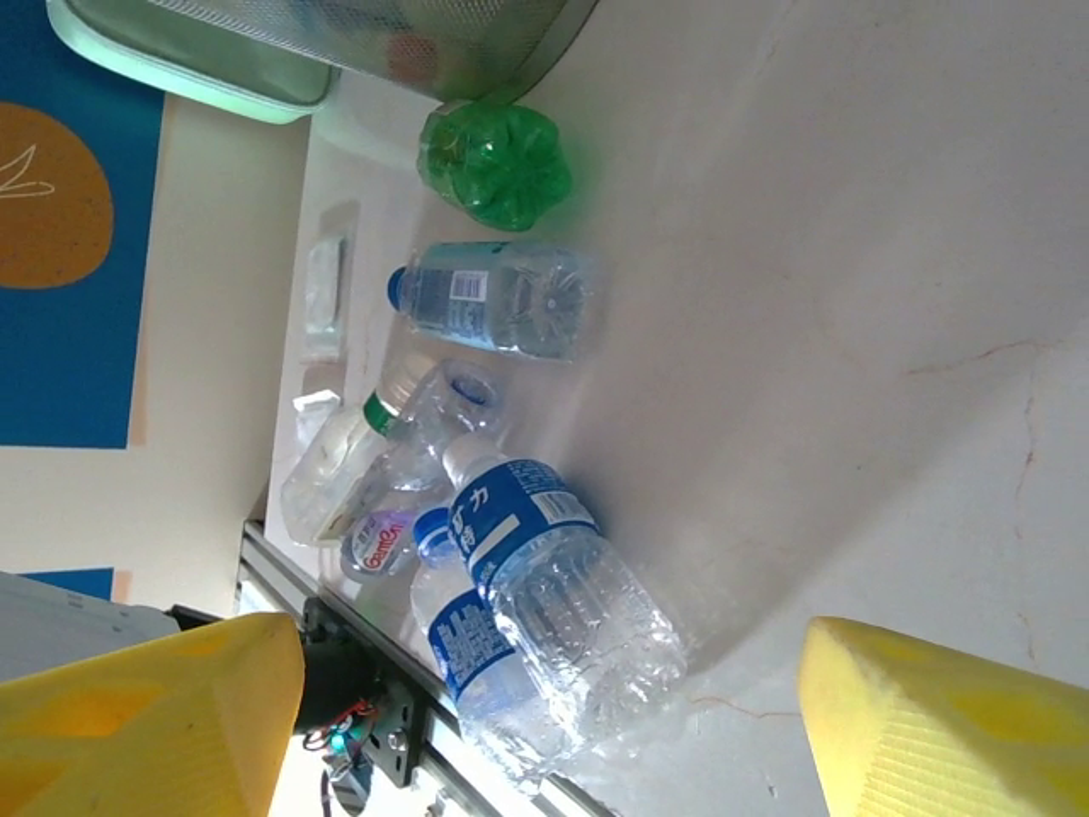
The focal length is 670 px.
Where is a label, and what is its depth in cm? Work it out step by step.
Location: (519, 501)
Endpoints: (459, 548), (565, 489)
Apparent size = sqrt((565 - 459)^2 + (548 - 489)^2) = 121 px
Real size: about 5.6 cm
Depth = focal length * real size / apparent size = 670 * 5.6 / 121 = 31.0 cm
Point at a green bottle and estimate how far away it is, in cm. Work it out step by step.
Location: (489, 157)
Endpoints: (489, 225), (501, 106)
Apparent size = sqrt((501 - 489)^2 + (225 - 106)^2) = 120 px
Real size: about 5.7 cm
Depth = focal length * real size / apparent size = 670 * 5.7 / 120 = 31.8 cm
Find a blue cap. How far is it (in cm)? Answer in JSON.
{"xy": [395, 293], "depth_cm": 42.5}
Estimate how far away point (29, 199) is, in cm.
60.2
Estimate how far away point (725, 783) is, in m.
0.268
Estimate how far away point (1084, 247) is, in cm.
19.3
